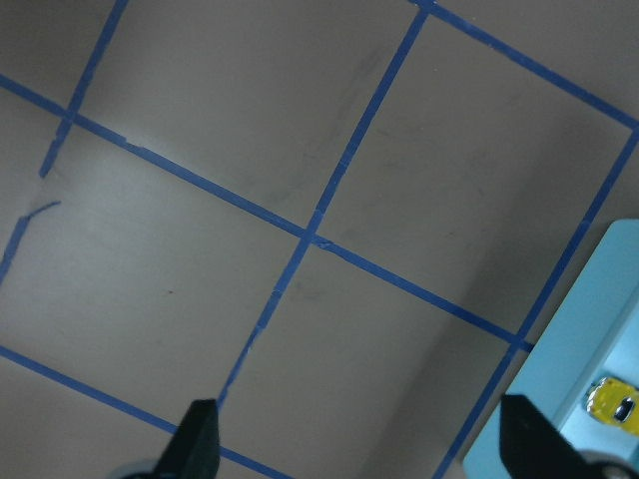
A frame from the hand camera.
Operator: Do I correct left or right to get aligned with the yellow beetle car?
Robot: Right, no doubt.
Operator: How far in front of the end effector tip, along its axis, is the yellow beetle car?
Robot: Around 11.0 in forward.
